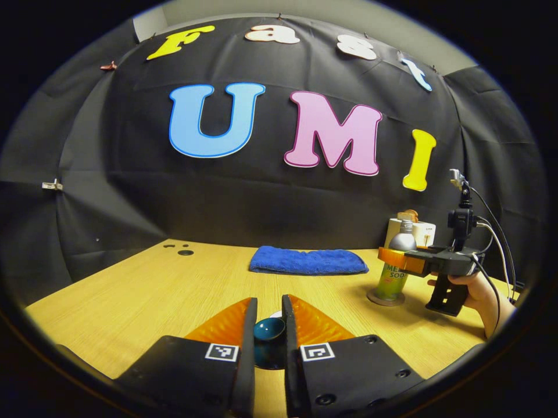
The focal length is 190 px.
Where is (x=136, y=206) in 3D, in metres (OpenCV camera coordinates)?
(-0.541, -0.014, 0.549)

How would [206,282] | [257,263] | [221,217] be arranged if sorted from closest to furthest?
[206,282], [257,263], [221,217]

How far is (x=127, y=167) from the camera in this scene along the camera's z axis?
492 mm

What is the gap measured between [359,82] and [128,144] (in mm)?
967

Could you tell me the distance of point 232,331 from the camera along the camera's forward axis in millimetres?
83

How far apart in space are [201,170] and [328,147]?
1.444 ft

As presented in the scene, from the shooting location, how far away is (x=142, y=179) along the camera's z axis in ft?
1.724

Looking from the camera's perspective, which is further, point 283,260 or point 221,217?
point 221,217

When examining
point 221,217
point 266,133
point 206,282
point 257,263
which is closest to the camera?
point 206,282

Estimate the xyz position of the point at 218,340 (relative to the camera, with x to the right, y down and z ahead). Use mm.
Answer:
(-31, 81, 71)

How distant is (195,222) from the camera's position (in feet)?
2.005

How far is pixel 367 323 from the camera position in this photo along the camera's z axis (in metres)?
0.230

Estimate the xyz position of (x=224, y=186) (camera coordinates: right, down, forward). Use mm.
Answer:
(-180, -87, 589)

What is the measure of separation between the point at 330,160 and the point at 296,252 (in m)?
0.377

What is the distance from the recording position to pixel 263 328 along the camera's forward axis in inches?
3.92

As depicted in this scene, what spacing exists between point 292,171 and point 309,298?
442 mm

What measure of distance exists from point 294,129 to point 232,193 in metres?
0.327

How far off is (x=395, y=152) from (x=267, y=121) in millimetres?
530

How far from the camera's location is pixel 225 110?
51.4cm

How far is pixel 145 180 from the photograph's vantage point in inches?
20.86

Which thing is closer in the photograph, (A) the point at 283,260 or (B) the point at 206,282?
(B) the point at 206,282

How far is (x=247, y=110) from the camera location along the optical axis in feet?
1.724

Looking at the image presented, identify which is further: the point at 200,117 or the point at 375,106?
the point at 375,106
